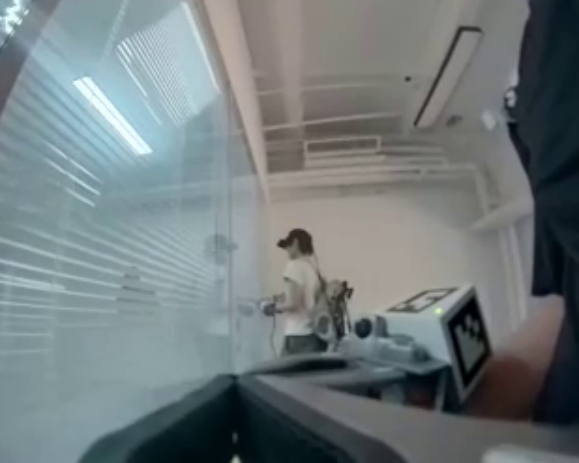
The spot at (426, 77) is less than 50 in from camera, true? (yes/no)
No.
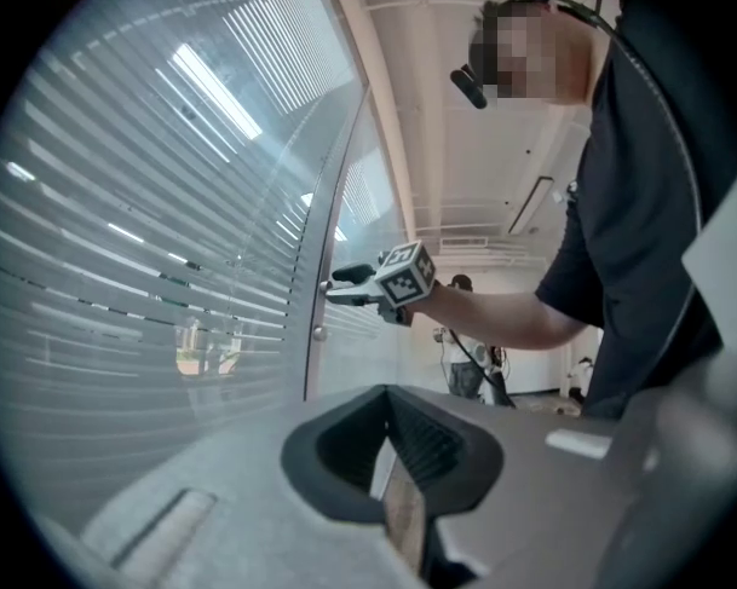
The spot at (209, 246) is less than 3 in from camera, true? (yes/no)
No.
